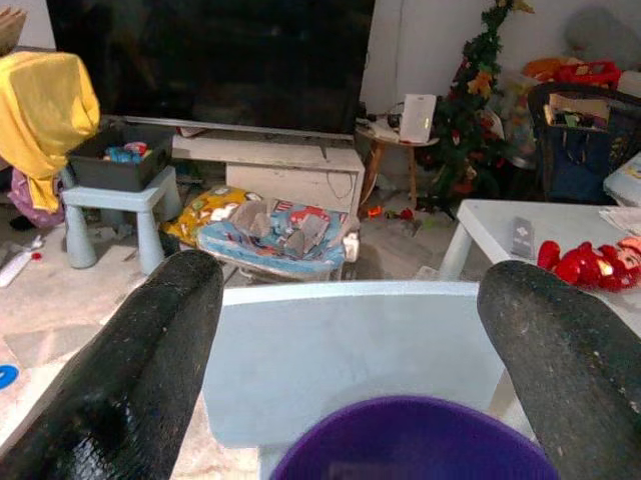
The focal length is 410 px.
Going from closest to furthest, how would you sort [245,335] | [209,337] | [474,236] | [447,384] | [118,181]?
1. [209,337]
2. [245,335]
3. [447,384]
4. [474,236]
5. [118,181]

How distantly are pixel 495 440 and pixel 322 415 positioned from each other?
0.189 meters

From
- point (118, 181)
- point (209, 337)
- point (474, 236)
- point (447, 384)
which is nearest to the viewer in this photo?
point (209, 337)

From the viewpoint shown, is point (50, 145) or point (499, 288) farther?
point (50, 145)

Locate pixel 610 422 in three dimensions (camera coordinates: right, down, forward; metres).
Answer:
(0.043, 0.027, 0.061)

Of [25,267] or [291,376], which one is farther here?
[25,267]

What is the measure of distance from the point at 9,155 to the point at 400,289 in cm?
113.3

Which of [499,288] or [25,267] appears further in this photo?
[25,267]

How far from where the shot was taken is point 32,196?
1.119 metres

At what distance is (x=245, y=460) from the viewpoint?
2.863 feet

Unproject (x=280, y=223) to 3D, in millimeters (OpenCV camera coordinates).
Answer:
(-144, -69, 1364)

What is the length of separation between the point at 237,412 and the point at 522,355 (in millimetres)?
406

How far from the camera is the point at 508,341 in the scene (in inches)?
3.56

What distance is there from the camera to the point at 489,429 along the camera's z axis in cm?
35.0

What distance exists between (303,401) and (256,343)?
9.8cm

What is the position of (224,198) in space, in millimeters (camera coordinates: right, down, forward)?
(-354, -163, 1447)

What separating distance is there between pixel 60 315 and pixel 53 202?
0.323 metres

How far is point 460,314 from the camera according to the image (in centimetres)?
43.3

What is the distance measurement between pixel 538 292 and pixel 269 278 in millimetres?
1217

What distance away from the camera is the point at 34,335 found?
41.81 inches

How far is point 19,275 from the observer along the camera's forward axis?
48.88 inches

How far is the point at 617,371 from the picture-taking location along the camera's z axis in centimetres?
6.1

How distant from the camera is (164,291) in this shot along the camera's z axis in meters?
0.076
